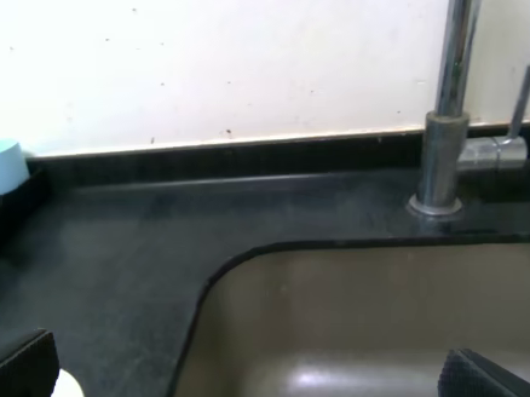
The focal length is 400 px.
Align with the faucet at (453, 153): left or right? My answer: right.
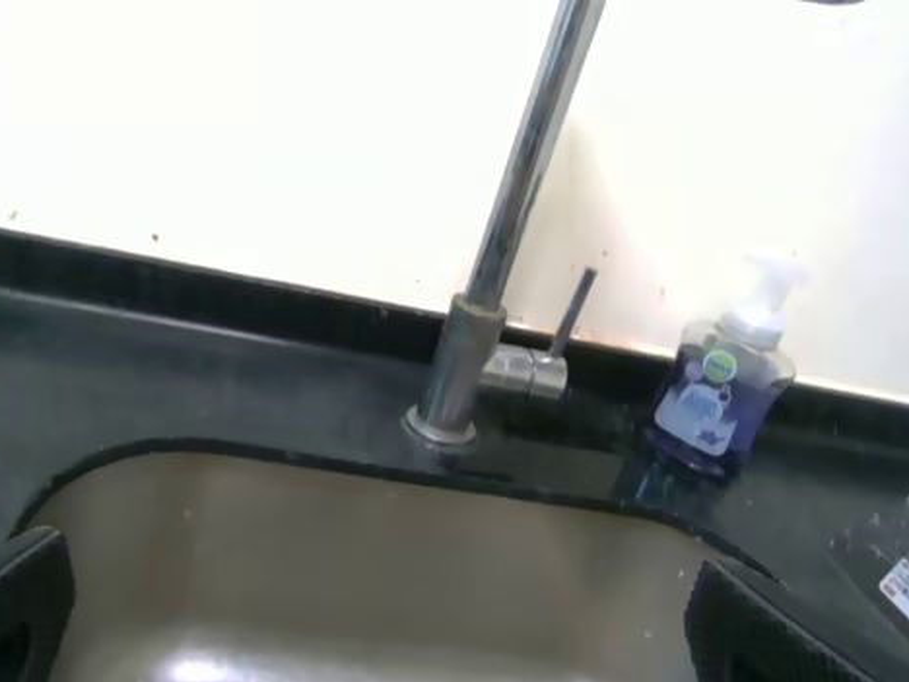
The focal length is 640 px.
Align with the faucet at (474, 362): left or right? My answer: right.
